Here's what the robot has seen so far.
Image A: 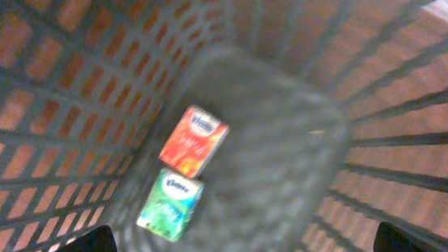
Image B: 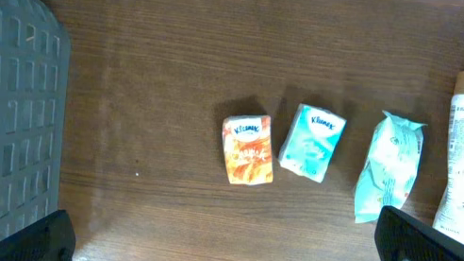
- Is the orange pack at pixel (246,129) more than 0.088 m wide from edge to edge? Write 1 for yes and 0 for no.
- 0
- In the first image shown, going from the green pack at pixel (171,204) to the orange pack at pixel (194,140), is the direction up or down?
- up
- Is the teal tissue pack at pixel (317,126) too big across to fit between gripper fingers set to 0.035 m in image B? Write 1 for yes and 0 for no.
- 1
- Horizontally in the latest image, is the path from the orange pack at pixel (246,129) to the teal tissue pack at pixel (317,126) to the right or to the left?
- right
